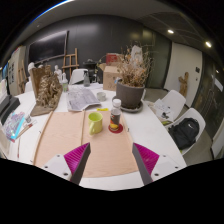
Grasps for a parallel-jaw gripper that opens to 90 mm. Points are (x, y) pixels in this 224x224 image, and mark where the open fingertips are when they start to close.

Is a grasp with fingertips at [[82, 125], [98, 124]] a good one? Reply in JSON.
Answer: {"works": false, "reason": "finger_hits_object"}

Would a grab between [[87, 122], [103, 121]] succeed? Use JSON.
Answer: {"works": true}

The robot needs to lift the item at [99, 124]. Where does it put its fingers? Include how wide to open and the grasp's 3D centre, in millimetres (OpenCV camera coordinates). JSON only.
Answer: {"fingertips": [[87, 123], [103, 122]], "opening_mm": 90, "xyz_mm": [-90, 63, 456]}

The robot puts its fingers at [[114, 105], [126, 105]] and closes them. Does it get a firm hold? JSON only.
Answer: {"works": false, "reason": "finger_hits_object"}

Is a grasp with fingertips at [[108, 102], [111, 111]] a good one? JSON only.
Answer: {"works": false, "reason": "slips"}

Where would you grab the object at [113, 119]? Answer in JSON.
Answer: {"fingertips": [[110, 107], [122, 106]]}

